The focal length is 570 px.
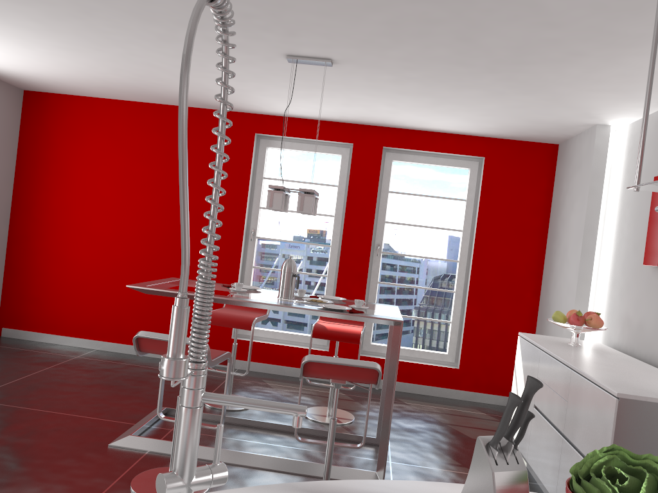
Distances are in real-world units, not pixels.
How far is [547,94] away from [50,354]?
195 inches

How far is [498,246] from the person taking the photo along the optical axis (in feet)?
18.3

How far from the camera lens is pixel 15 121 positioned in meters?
5.89

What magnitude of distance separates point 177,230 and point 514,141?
11.5 feet

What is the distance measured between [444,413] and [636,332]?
1.81 m

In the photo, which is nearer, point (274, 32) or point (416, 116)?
point (274, 32)

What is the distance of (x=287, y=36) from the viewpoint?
134 inches

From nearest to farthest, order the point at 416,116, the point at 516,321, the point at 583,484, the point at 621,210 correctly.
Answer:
the point at 583,484 → the point at 621,210 → the point at 416,116 → the point at 516,321

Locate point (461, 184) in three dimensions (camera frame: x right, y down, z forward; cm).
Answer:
(134, -62, 574)

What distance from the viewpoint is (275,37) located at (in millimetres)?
3445

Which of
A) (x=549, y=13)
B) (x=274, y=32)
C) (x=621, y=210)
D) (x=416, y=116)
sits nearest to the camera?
(x=549, y=13)

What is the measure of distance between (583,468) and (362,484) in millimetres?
475

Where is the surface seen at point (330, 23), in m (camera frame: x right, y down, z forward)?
(0.01, -1.22, 3.12)

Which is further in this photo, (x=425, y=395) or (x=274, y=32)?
(x=425, y=395)

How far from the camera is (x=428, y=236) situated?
18.9 feet

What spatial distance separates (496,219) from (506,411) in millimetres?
4678

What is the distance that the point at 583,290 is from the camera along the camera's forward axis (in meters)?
4.61

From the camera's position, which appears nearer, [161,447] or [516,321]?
[161,447]

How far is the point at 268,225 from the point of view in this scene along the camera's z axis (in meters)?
5.90

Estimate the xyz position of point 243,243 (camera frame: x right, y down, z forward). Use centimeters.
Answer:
(-88, -3, 582)

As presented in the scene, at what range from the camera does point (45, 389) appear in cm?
443

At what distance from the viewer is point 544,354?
373 cm

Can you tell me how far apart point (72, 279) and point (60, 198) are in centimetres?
85
